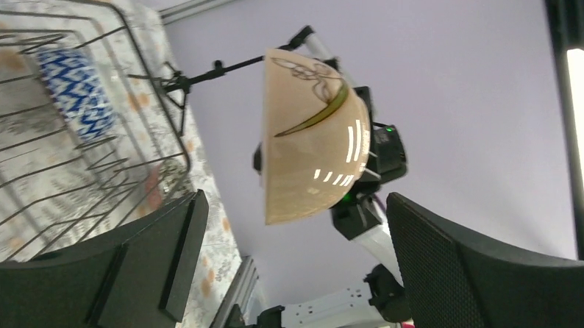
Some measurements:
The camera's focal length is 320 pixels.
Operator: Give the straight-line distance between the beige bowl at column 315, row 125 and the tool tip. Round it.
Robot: 4 centimeters
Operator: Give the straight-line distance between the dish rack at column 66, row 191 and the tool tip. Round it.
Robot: 38 centimeters
